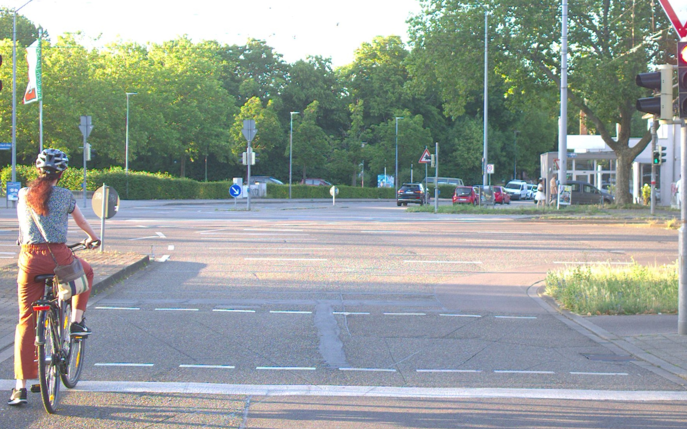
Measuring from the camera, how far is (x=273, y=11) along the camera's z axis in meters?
40.1

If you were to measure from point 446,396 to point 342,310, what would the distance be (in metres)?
6.20

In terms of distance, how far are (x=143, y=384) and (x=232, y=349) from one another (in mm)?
2346

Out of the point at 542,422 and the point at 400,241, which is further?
the point at 400,241

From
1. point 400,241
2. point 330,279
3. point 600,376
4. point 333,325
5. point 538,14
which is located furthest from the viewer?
point 538,14

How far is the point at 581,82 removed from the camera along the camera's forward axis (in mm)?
74521

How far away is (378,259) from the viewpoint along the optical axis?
1002 inches

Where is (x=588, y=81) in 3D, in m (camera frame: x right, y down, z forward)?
(12.23, -6.59, 66.03)

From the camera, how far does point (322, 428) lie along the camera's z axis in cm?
869

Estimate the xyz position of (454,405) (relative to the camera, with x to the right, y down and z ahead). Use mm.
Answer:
(806, 1382, 9670)

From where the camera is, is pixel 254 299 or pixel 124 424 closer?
pixel 124 424

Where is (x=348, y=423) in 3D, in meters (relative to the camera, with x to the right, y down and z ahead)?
(0.03, 1.39, 8.91)

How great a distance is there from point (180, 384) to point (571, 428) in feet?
10.4

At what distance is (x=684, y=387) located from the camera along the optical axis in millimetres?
10949

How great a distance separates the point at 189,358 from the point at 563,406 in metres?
3.75

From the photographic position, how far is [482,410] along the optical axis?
372 inches

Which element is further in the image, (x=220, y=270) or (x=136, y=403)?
(x=220, y=270)

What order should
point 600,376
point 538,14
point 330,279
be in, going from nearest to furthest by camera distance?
point 600,376, point 330,279, point 538,14

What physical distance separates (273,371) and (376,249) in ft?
55.3

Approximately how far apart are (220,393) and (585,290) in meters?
8.28

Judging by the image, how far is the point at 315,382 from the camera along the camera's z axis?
10.7 meters

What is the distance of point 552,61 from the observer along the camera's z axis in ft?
230

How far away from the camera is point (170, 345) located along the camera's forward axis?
12737 mm
